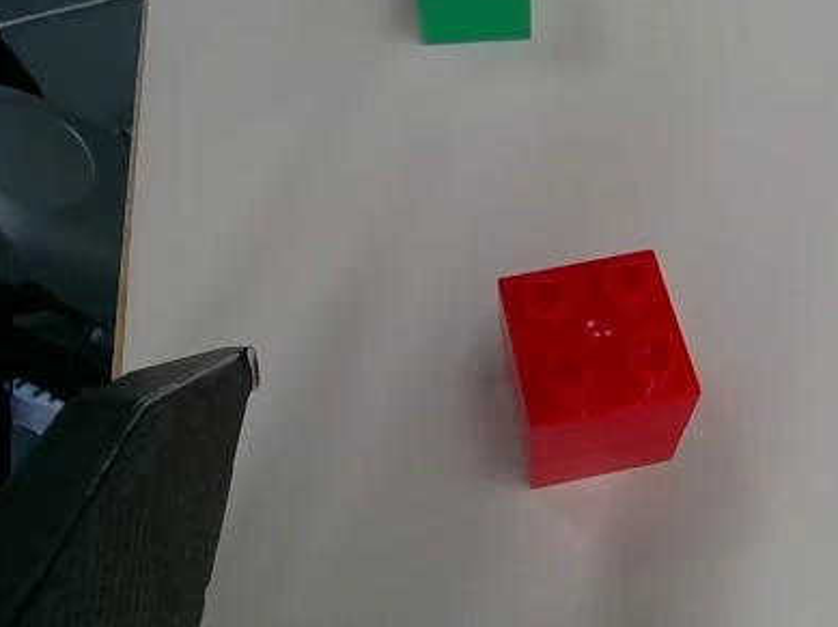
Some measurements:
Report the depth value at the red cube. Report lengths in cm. Close to 14.8 cm.
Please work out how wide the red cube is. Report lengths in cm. About 3.0 cm.
